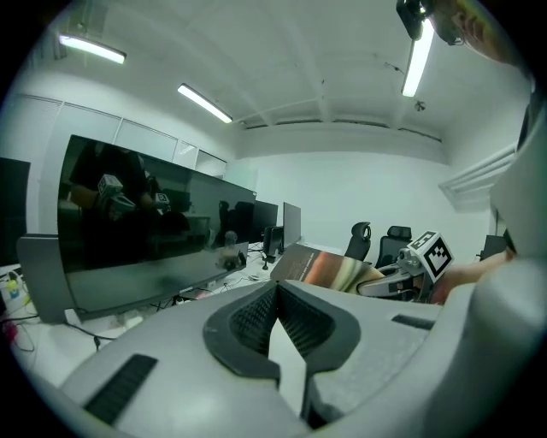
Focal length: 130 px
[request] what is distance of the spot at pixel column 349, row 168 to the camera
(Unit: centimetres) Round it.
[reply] Its depth is about 224 cm.
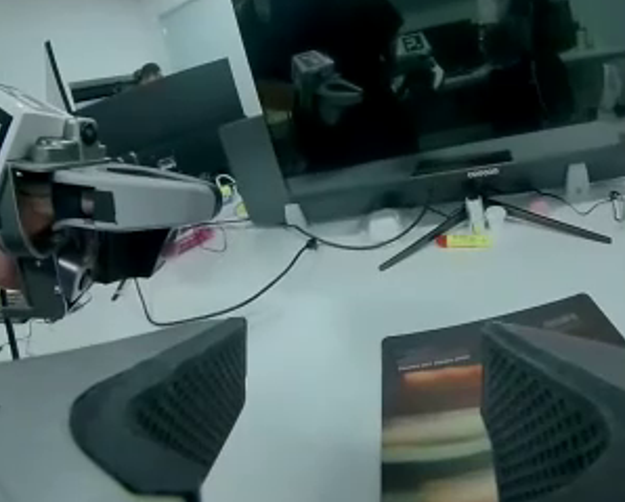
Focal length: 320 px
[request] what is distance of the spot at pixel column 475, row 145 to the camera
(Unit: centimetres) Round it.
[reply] Its depth is about 38 cm.
